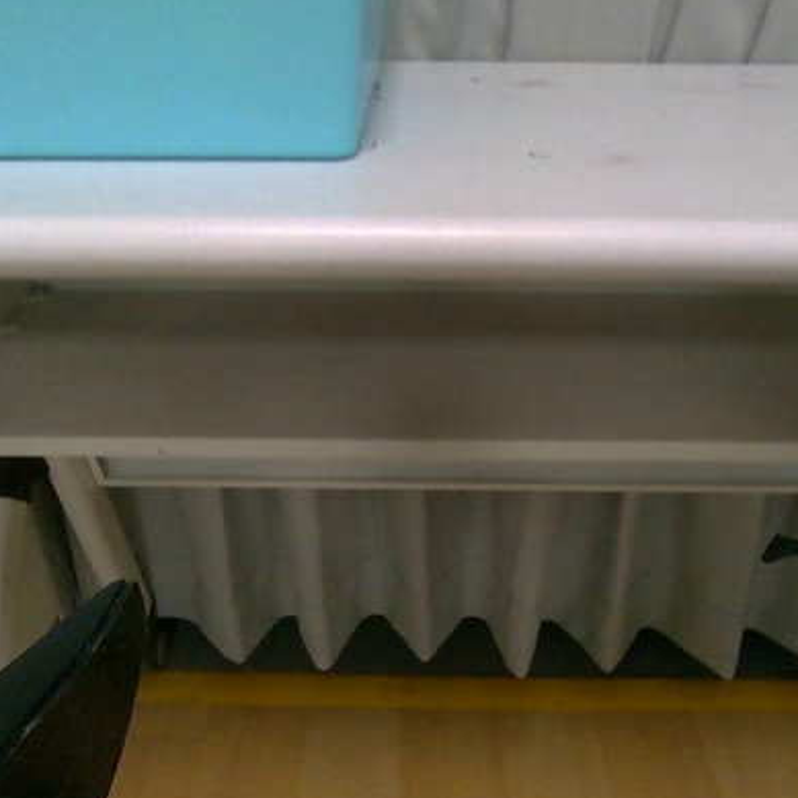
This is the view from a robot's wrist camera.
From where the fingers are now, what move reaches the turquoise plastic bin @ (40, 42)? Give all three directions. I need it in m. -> 0.17m left, then 0.03m up, then 0.34m forward
